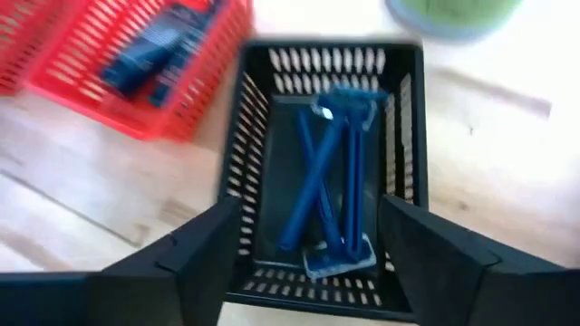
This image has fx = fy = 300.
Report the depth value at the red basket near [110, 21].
Somewhere near 9.1 in.
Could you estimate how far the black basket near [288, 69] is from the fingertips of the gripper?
approx 5.0 in
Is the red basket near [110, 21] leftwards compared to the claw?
yep
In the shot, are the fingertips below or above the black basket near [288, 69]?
The fingertips appear below the black basket near [288, 69] in the shot.
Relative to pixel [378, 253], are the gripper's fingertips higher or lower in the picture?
In the picture, the gripper's fingertips appear higher than pixel [378, 253].
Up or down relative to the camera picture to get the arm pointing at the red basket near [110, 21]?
Head up to aim at the red basket near [110, 21].
